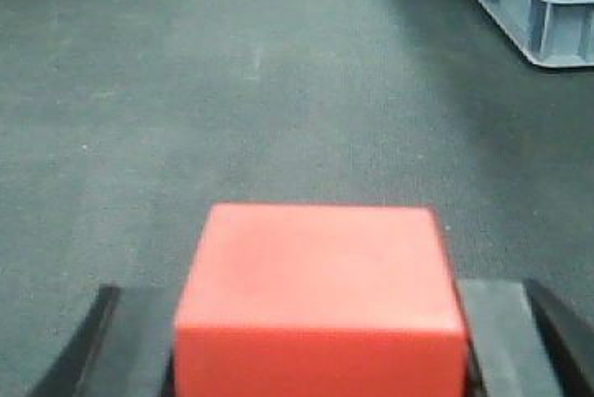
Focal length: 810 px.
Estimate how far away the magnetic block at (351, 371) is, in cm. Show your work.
Actual span ~ 3.1 cm
Endpoints: (175, 371), (464, 371)
Span in pixels = 464 - 175 = 289 px
Depth = focal length * actual span / span in pixels = 810 * 3.1 / 289 = 8.7 cm
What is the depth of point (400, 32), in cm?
90.0
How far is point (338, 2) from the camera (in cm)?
98.5
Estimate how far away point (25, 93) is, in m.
0.75
